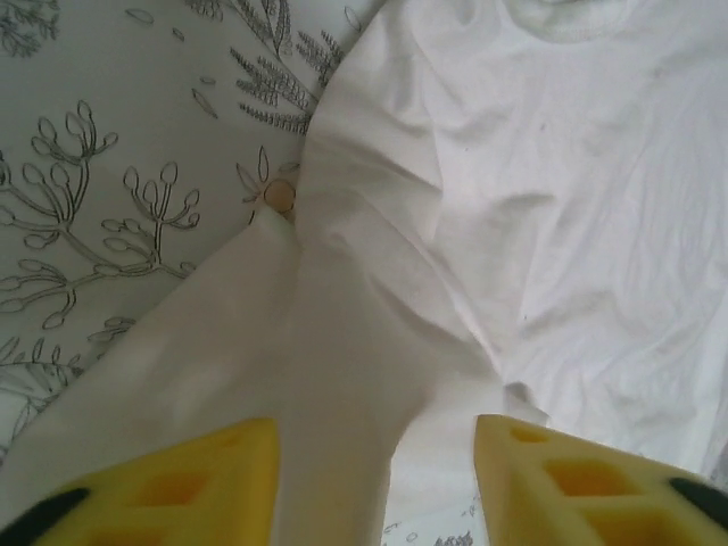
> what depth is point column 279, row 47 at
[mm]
129 millimetres
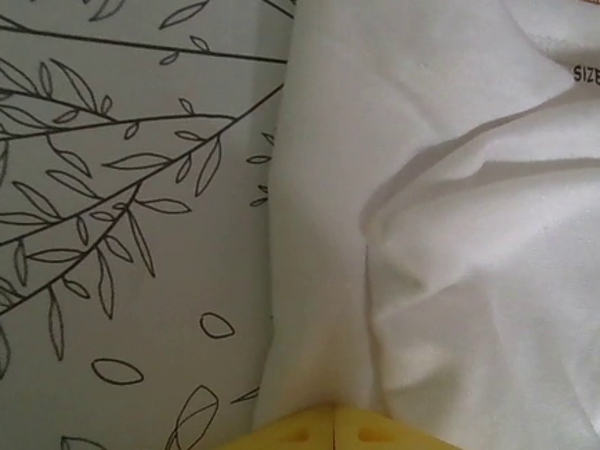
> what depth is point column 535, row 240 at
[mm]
113 millimetres
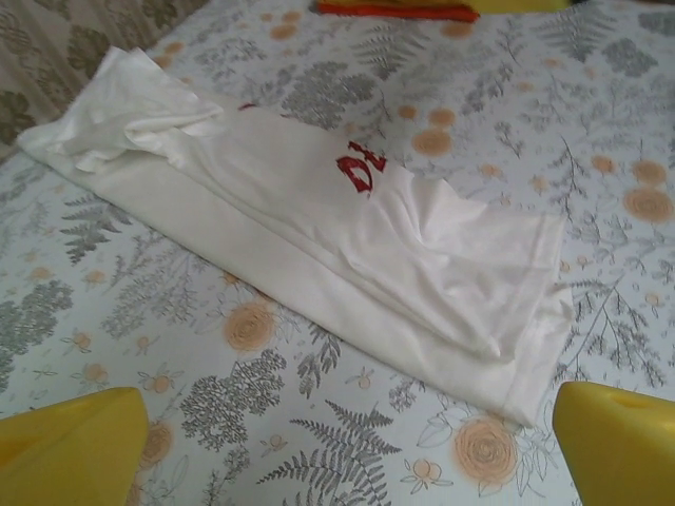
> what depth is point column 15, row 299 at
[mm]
371 millimetres
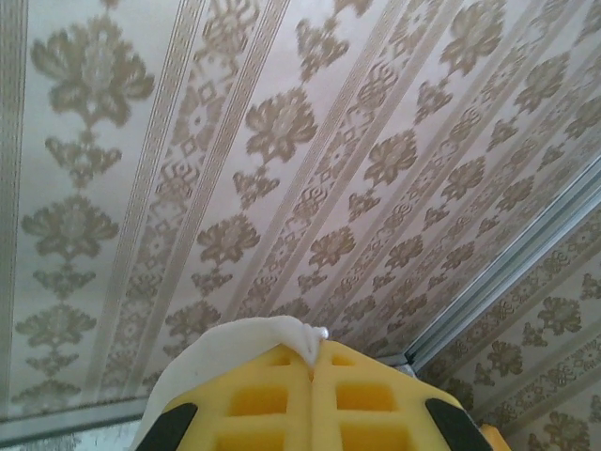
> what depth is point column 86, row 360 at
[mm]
422 millimetres
